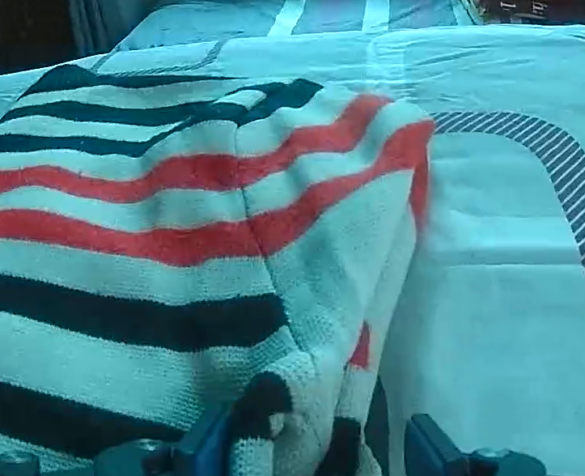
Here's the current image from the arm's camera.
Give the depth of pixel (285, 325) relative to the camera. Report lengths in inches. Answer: Somewhere near 5.9 in.
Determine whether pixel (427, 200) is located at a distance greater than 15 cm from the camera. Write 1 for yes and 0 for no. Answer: 1
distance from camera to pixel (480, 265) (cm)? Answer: That's 23.0 cm.
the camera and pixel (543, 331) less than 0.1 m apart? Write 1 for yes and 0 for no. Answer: 0
